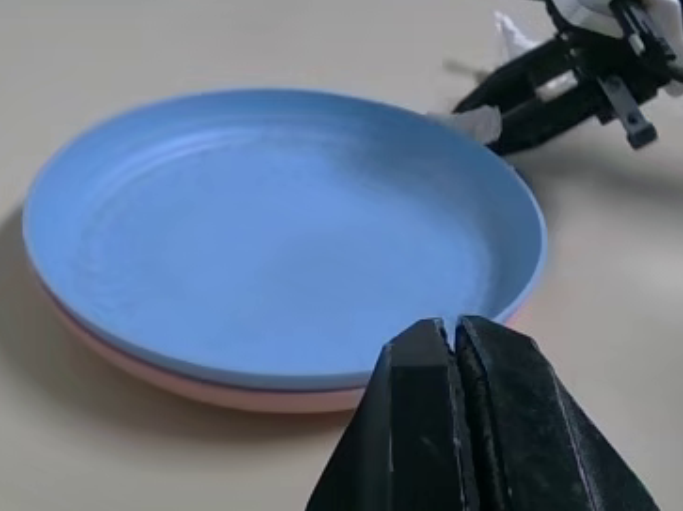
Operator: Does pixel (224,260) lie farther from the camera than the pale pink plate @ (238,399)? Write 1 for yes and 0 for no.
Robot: 1
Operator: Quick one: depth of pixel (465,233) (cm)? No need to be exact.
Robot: The depth is 31 cm.
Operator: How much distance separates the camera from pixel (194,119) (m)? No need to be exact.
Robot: Around 0.35 m.
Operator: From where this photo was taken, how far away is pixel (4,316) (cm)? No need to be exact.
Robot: Approximately 26 cm.
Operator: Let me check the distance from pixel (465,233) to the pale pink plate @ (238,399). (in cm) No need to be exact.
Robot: Around 13 cm.
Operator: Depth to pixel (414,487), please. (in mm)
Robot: Pixel (414,487) sits about 63 mm away.
